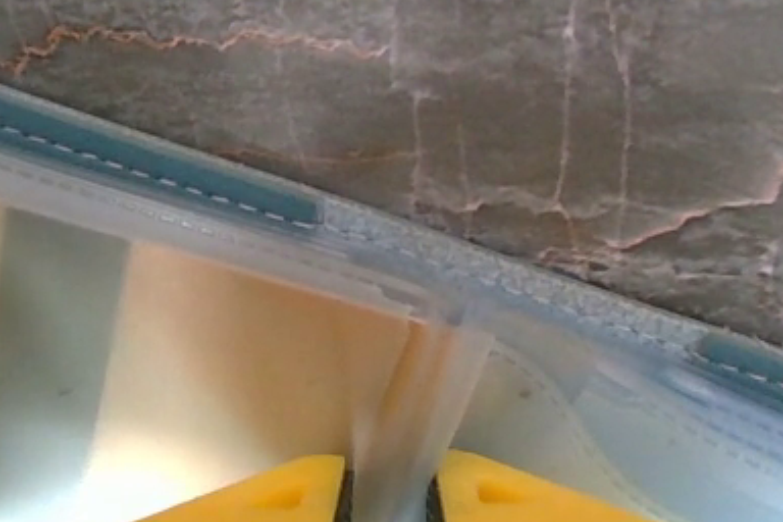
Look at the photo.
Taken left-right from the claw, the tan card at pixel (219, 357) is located 0.8 in to the left.
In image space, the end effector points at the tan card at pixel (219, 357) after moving up.
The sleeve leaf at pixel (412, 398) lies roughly 0.5 in from the fingertips.
